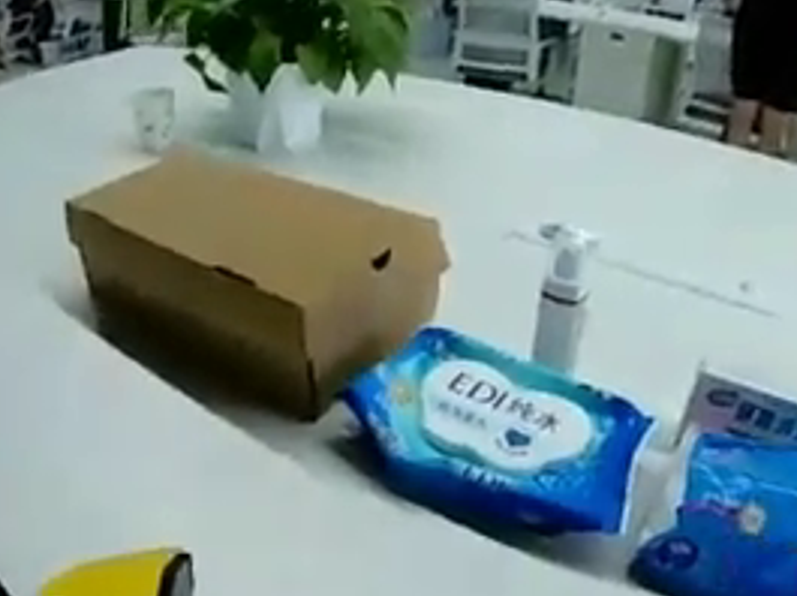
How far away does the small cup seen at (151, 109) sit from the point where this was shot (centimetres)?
83.3 centimetres, roughly.
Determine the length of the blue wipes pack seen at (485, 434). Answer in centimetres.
I'd say 17.1 centimetres.
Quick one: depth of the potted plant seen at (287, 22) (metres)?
Estimated at 0.766 metres.
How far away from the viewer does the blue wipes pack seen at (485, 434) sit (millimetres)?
It's about 364 millimetres away.
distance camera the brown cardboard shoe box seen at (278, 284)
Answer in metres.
It's roughly 0.376 metres from the lens.
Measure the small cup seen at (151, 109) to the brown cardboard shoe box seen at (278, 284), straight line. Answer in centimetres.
Somewhere around 64.0 centimetres.
